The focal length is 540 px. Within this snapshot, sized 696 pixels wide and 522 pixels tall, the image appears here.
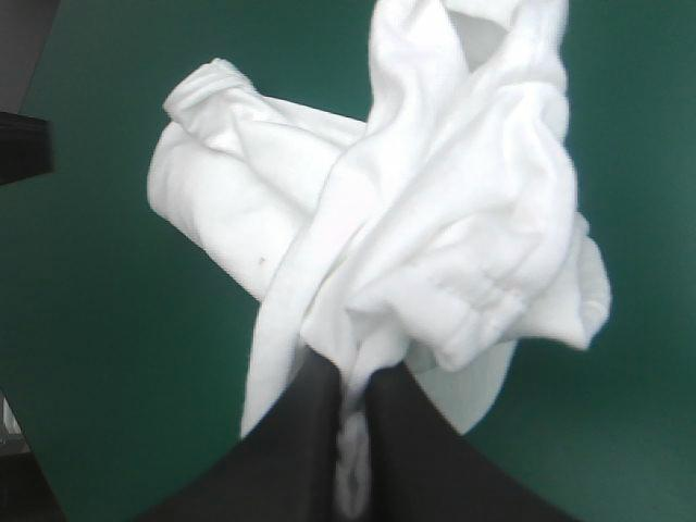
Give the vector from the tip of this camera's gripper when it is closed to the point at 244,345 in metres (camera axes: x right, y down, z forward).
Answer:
(-0.074, 0.046, 0.259)

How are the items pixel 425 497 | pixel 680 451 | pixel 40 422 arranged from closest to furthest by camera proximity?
pixel 425 497 → pixel 680 451 → pixel 40 422

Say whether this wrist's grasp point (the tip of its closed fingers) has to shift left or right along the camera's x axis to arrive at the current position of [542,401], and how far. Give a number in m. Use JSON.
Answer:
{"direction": "right", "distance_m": 0.091}

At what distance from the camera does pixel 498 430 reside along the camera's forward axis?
0.268m

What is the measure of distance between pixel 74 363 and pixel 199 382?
0.185m

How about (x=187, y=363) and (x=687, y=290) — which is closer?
(x=687, y=290)

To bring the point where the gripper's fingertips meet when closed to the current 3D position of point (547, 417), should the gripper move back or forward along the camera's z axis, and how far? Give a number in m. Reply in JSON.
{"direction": "forward", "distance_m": 0.132}

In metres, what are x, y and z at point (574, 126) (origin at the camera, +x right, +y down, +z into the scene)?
(0.112, -0.054, 0.267)

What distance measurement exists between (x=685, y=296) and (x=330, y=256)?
191mm

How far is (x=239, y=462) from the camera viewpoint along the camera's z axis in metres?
0.072

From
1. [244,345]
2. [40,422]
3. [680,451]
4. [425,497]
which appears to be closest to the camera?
[425,497]

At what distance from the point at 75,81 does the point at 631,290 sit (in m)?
0.603

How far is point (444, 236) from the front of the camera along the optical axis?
0.103 m

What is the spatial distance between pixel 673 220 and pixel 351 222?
7.46 inches

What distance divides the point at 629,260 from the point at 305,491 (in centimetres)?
22.3

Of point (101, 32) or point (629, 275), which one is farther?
point (101, 32)

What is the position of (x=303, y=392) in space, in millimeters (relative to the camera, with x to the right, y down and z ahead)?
(-7, 27, 93)

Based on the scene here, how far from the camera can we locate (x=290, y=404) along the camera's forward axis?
0.089 metres

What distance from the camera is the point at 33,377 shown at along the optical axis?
558mm

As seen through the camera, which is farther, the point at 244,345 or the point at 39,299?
the point at 39,299

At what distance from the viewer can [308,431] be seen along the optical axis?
8.1cm

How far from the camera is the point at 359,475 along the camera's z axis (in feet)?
0.334

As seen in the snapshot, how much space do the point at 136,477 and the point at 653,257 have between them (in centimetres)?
40.1

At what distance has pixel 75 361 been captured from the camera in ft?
1.682

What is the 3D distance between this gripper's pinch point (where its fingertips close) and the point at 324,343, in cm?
2.1

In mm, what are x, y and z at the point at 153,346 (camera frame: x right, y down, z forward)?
(-159, 91, 444)

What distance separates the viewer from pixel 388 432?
0.081 metres
